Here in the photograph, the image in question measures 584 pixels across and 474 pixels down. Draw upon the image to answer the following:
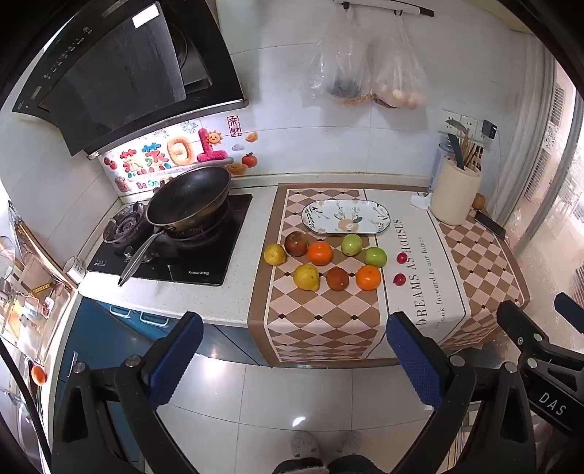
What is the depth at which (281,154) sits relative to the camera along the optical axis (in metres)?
0.766

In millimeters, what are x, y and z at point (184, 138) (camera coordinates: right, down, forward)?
(-420, -424, 714)

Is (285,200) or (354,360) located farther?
(285,200)

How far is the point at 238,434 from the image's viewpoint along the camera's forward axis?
847 mm

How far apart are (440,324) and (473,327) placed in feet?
0.611

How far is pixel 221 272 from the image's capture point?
59.5 centimetres

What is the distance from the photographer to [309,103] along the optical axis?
0.610 meters

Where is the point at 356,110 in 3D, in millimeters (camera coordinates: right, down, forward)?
(205, -450, 611)

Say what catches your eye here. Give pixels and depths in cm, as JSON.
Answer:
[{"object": "oval floral plate", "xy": [345, 217], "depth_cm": 68.8}]

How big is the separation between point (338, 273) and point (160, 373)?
0.474 m

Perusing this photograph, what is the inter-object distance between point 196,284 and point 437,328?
665 millimetres

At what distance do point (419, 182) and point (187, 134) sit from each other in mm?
934

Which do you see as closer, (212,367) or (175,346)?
(175,346)

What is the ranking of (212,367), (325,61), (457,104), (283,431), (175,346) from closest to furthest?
(175,346) < (325,61) < (457,104) < (283,431) < (212,367)

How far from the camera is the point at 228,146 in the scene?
74.9 centimetres

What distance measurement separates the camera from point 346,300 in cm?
51.0

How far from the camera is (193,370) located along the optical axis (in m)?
1.110

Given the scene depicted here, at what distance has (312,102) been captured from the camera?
0.607 metres
